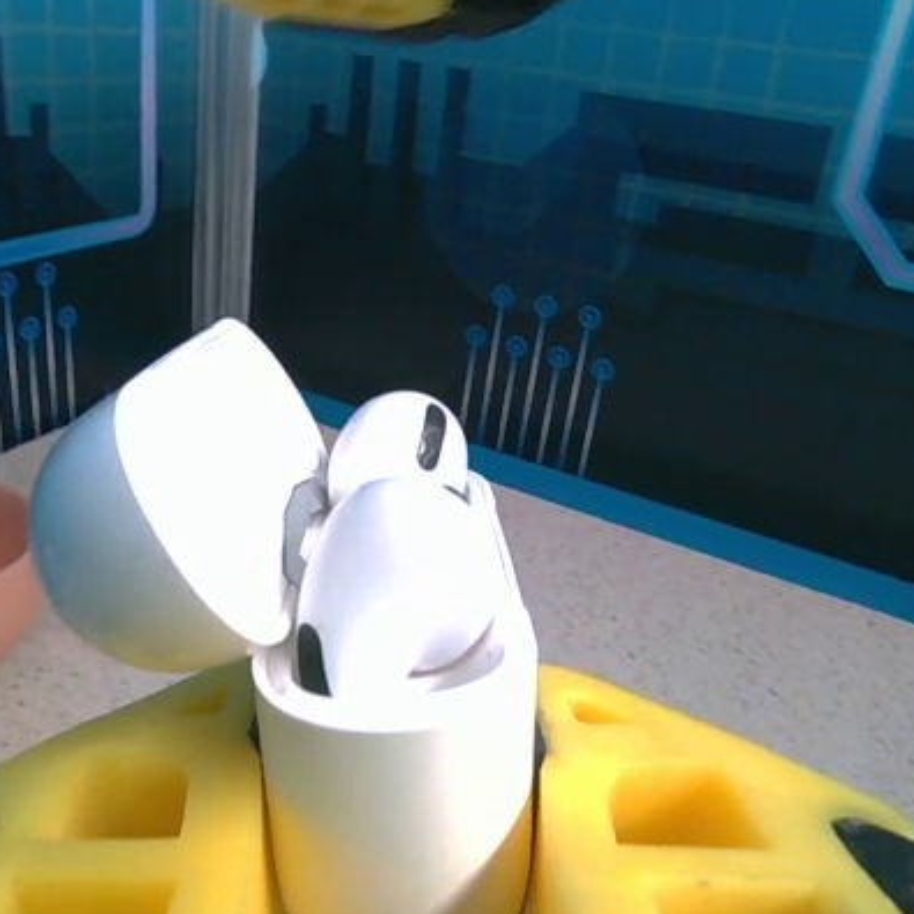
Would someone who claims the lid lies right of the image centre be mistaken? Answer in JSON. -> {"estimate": "yes"}
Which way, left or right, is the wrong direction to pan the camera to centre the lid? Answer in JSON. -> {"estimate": "right"}
